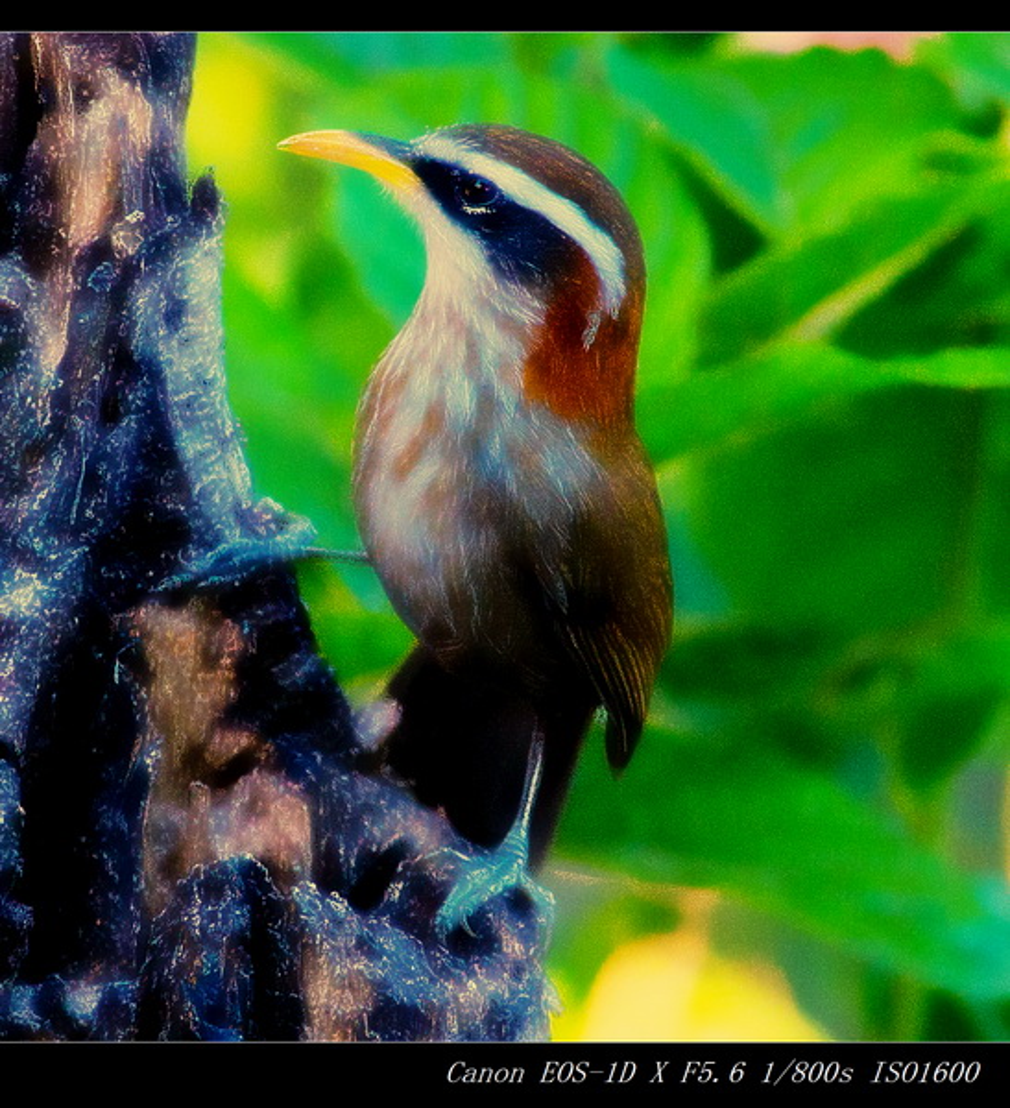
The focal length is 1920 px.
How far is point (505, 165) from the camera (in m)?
0.28
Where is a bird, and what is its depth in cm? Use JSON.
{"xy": [512, 484], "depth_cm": 29.0}
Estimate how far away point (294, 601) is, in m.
0.29
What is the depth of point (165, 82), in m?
0.29
